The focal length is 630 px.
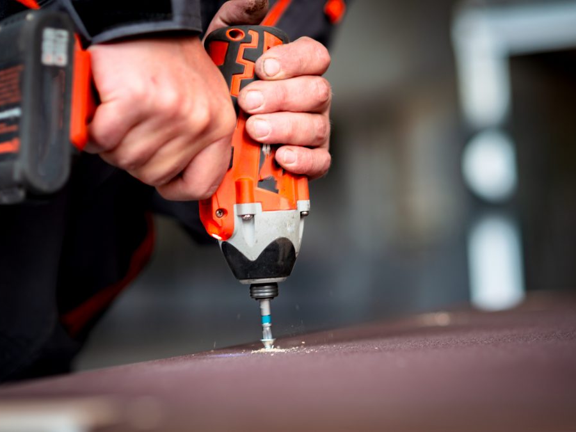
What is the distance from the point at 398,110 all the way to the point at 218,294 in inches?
126

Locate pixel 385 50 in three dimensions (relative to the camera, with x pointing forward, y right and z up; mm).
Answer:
(7396, 1136, 1922)

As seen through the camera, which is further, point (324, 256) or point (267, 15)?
point (324, 256)

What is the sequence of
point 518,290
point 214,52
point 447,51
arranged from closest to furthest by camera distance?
point 214,52 < point 518,290 < point 447,51

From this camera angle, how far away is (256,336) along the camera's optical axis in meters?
4.86

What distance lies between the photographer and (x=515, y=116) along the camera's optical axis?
5.90 meters

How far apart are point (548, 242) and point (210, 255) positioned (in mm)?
4129

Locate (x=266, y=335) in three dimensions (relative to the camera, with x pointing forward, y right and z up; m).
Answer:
(1.10, -0.04, -0.21)

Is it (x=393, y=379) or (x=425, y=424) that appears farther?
(x=393, y=379)

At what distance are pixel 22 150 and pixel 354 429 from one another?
20.0 inches

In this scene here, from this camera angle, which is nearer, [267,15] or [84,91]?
[84,91]

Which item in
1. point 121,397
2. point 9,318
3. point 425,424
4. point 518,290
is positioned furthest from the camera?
point 518,290

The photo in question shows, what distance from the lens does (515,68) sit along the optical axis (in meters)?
6.14

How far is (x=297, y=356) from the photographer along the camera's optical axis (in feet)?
2.63

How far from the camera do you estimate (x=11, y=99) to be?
0.74 m

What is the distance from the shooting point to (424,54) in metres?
6.76

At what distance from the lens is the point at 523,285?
5.39 meters

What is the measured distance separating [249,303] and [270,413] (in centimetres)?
657

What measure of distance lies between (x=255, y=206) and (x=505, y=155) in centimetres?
447

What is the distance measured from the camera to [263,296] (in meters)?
1.07

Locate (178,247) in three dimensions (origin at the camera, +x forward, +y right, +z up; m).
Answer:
(8.45, -1.45, -0.42)

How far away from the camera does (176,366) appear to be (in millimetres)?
788

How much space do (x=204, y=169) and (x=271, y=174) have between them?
16 centimetres
